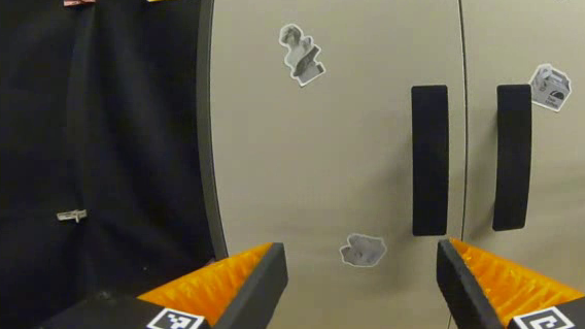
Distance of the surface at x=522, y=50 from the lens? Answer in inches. Roughly 8.8 inches.
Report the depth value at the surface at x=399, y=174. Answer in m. Roughly 0.299 meters.
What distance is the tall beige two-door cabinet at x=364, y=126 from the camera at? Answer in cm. Roughly 29.8 centimeters.
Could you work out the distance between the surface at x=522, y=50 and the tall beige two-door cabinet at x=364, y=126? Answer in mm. Roughly 171 millimeters.
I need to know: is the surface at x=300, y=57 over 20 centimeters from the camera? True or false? True.
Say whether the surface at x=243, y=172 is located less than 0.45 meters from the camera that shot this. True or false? True.
